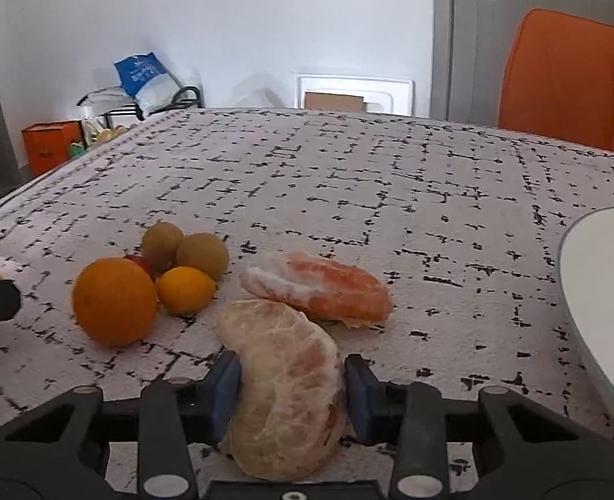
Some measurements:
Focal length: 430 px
The spot at pixel column 551, row 323 or the spot at pixel column 357, row 149: which one is farther away from the camera?
Answer: The spot at pixel column 357, row 149 sits farther back.
From where this photo was taken, how far away is the spot at pixel column 79, row 337? Give it in cm.
Answer: That's 19.3 cm.
The spot at pixel column 484, row 328 closer than 50 cm to the lens?
Answer: Yes
Where along the depth axis is the spot at pixel column 481, row 72, counting from the camera? Give it in cm.
Answer: The camera is 143.5 cm from the spot at pixel column 481, row 72.
Range to the spot at pixel column 114, row 264? Give it in cm.
Answer: Maybe 18.2 cm.
What's the range from the camera to the spot at pixel column 354, row 95? Give it in cm.
Answer: It's 163.0 cm away.
How far is it from the spot at pixel column 79, row 337 over to the spot at pixel column 484, row 328? Give it in cm.
Answer: Around 19.8 cm.
